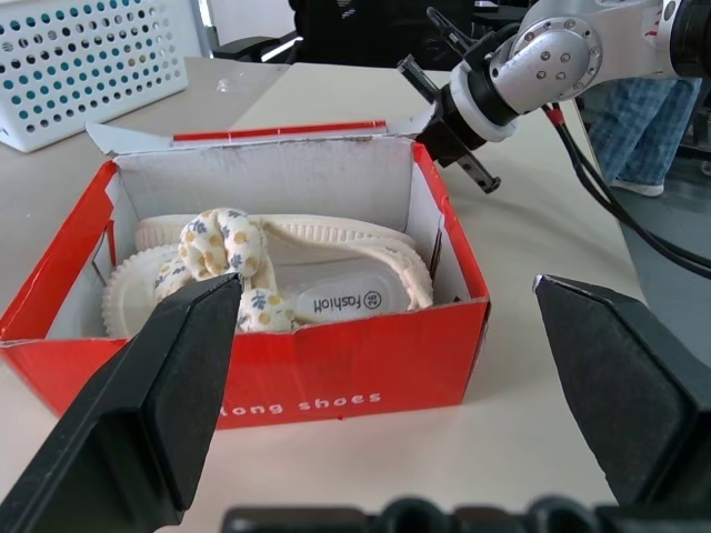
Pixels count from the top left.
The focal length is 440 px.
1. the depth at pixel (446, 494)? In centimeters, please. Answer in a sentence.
I'd say 17.8 cm.
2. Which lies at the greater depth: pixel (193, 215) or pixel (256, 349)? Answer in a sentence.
That would be pixel (193, 215).
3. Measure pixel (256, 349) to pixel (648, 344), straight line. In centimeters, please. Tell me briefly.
approx 13.7 cm
